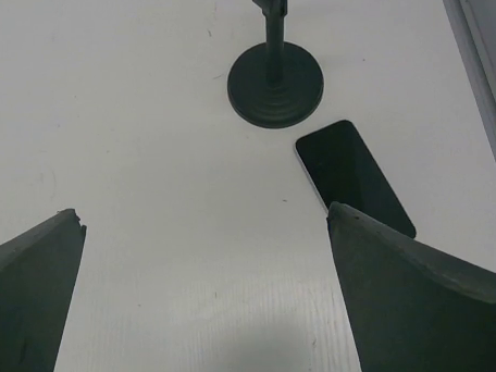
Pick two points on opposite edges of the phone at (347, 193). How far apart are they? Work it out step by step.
True size ≈ 6.7 cm
Opposite edges: (326, 206), (382, 173)
Size in the image = √((382 - 326)² + (206 - 173)²) = 65 px
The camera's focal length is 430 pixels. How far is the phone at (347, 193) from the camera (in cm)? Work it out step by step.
Depth = focal length · true size / size in the image = 430 · 6.7 / 65 = 44.3 cm
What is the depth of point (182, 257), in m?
0.437
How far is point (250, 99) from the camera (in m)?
0.479
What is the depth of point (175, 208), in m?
0.457
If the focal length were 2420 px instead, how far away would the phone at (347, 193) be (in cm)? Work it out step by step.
Depth = focal length · true size / size in the image = 2420 · 6.7 / 65 = 249.4 cm
